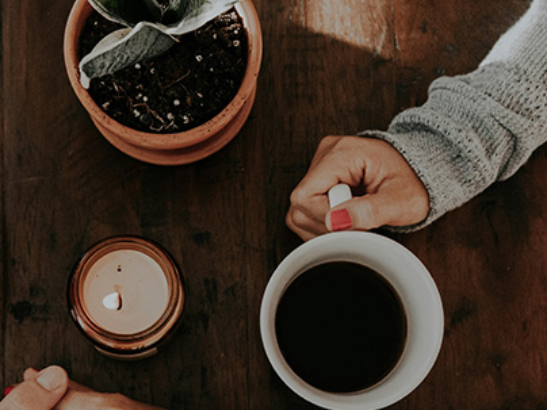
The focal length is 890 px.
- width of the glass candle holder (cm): 6.9
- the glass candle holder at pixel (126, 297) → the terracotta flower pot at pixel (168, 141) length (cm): 9.5
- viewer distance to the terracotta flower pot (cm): 49.0
